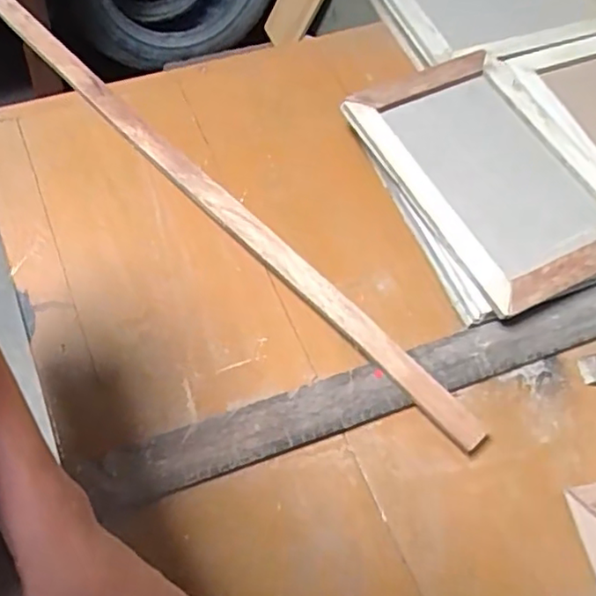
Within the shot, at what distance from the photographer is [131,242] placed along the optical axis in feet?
2.08

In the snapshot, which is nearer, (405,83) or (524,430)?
(524,430)

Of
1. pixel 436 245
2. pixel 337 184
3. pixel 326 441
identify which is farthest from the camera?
pixel 337 184

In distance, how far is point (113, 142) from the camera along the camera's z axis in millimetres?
685

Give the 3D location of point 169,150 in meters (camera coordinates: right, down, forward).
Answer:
(-0.144, -0.164, 0.674)

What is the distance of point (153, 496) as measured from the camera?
1.749 ft

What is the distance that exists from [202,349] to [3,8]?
534mm

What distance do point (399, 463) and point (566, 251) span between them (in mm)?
276

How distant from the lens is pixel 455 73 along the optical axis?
0.75m

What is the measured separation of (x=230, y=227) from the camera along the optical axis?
2.136ft

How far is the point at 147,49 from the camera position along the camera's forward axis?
151.5cm

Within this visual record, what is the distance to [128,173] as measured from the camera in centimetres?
66.7

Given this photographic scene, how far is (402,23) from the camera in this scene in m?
0.80

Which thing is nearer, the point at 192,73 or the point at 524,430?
the point at 524,430

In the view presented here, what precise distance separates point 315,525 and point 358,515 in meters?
0.04

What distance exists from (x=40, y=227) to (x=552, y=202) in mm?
536

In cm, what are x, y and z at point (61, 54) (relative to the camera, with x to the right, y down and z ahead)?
(-29.0, -29.9, 71.7)

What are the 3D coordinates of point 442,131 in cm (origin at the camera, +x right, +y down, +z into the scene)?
(16.0, -19.0, 72.9)

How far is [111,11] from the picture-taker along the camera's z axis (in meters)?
1.44

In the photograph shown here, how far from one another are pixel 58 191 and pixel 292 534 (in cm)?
41.7

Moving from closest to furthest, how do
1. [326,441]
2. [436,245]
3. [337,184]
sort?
[326,441], [436,245], [337,184]

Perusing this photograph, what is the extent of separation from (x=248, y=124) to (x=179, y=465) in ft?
1.31
